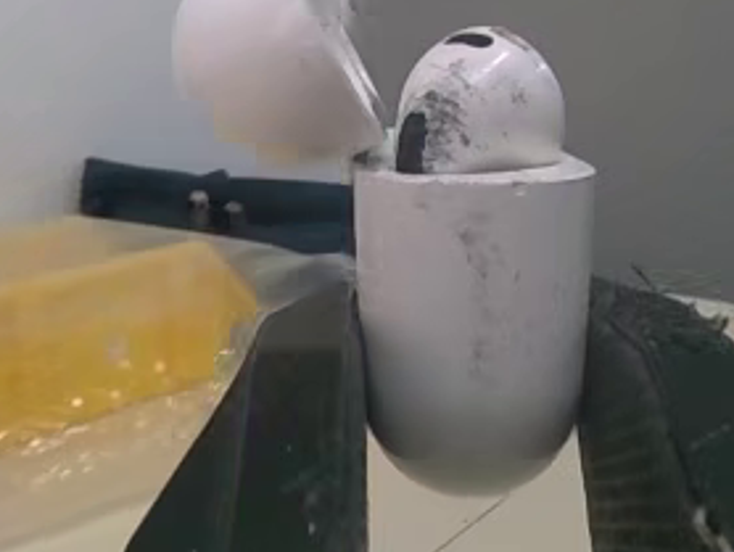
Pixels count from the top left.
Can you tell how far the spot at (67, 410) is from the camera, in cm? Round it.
Roughly 50 cm.
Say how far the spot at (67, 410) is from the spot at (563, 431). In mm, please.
Roughly 446 mm.
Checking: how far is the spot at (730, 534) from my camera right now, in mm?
Roughly 63 mm.
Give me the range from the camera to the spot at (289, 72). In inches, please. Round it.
Roughly 4 in.
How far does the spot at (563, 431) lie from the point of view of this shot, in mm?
Roughly 88 mm.
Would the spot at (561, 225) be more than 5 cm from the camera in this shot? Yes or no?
Yes.
